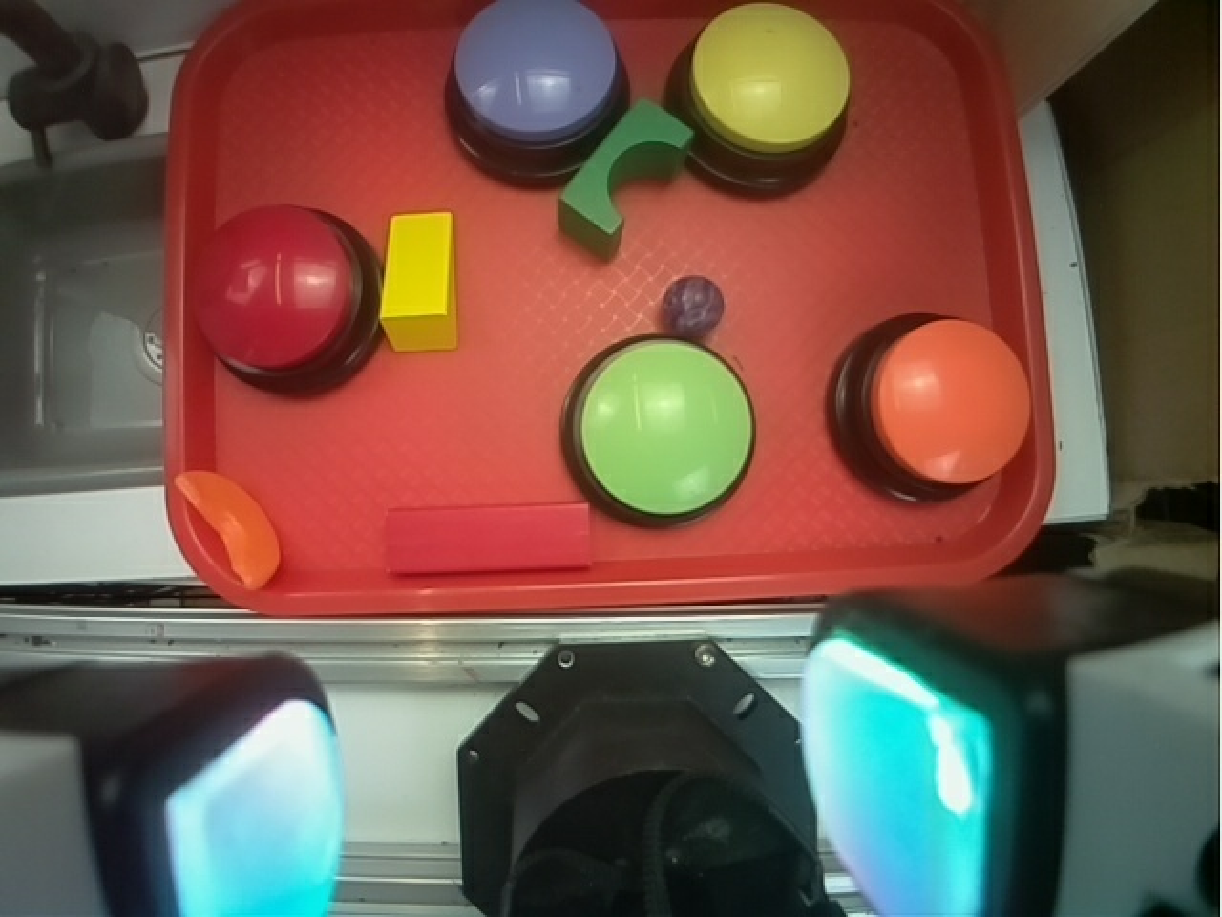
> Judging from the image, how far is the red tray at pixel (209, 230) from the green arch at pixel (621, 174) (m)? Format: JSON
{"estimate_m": 0.199}
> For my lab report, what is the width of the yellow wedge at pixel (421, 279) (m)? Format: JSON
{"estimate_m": 0.032}
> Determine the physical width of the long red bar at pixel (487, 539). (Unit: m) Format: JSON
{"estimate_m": 0.028}
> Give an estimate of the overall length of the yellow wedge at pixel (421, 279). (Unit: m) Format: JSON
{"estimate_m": 0.062}
